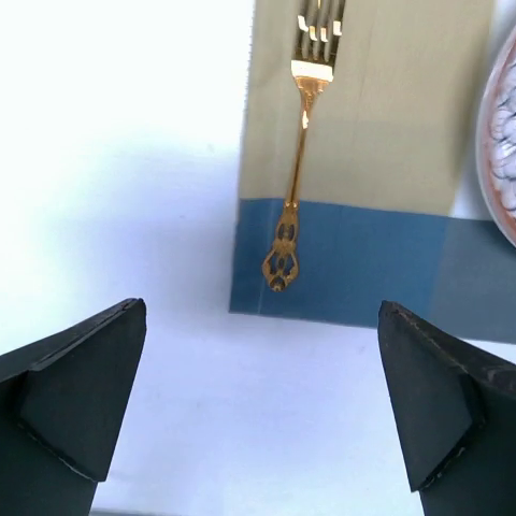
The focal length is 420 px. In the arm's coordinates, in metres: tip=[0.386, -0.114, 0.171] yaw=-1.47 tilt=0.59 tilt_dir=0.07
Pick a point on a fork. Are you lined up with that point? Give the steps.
Fork: at (319, 18)
Spot straight below the gripper: (263, 220)
Error right in the picture ≈ 0.035 m
Error up in the picture ≈ 0.127 m
Picture right, in the arm's axes = (cos(yaw), sin(yaw)) = (cos(-1.47), sin(-1.47)) = (0.101, -0.995)
Picture up, in the arm's axes = (-sin(yaw), cos(yaw)) = (0.995, 0.101)
Move = error right · picture right + error up · picture up = 0.035 · (0.101, -0.995) + 0.127 · (0.995, 0.101) = (0.130, -0.022) m
New position = tip + move = (0.386, -0.114) + (0.130, -0.022) = (0.516, -0.136) m
Distance to move = √(0.130² + (-0.022)²) = 0.132 m
Lined up (within 0.02 m)? 0.132 ≥ 0.02, so no
